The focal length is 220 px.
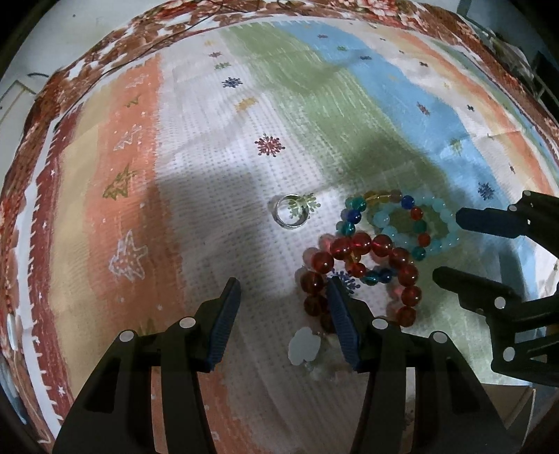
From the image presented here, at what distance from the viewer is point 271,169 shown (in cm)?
15.2

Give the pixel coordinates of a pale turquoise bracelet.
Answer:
(412, 223)

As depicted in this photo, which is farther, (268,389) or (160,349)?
(268,389)

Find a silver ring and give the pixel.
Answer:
(290,211)

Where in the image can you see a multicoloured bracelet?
(380, 217)

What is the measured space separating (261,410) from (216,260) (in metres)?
0.10

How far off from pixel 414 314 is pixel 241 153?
0.546ft

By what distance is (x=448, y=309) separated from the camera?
0.12 m

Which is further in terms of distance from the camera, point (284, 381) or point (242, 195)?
point (242, 195)

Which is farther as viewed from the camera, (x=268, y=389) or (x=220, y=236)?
(x=220, y=236)

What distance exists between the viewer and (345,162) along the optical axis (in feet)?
0.51

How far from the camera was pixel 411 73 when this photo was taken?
0.714 ft

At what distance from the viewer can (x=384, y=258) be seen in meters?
0.13

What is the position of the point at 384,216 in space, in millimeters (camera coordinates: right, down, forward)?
(70, -10, 136)

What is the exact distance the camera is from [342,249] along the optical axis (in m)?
0.12

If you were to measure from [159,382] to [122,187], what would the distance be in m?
0.16

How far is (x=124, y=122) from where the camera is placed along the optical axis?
0.592ft

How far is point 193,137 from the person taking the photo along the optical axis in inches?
6.46

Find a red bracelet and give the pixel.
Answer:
[363, 265]

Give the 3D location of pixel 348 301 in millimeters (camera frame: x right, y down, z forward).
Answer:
(30, 33, 93)

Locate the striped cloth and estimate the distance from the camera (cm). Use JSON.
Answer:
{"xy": [196, 147], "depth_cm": 15.9}

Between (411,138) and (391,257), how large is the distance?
13.0 cm
